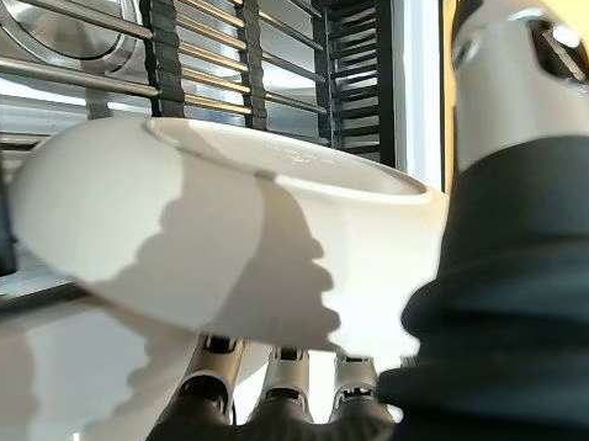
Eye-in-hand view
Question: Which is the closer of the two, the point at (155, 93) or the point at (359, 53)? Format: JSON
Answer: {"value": "point at (155, 93)"}

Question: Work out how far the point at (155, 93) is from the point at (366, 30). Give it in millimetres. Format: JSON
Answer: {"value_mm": 210}

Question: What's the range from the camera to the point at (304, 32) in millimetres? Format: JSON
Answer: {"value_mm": 338}

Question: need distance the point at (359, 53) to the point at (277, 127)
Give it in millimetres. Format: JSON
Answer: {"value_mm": 102}

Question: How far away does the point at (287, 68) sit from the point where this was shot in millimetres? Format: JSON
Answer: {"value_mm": 322}

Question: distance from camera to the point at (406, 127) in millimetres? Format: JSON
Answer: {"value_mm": 323}

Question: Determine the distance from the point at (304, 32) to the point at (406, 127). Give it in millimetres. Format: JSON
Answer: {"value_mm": 124}

